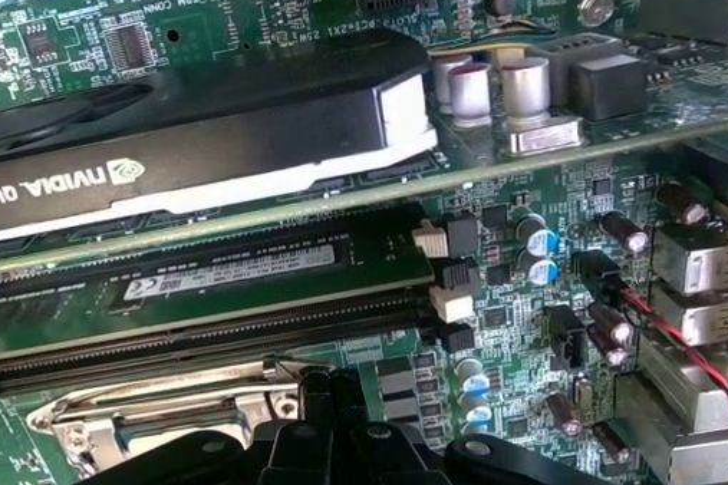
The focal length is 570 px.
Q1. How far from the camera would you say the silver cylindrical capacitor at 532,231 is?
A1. around 0.149 metres

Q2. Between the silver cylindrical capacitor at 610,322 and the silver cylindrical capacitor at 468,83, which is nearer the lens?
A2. the silver cylindrical capacitor at 468,83

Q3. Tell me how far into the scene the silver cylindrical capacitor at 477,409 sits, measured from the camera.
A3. around 0.173 metres

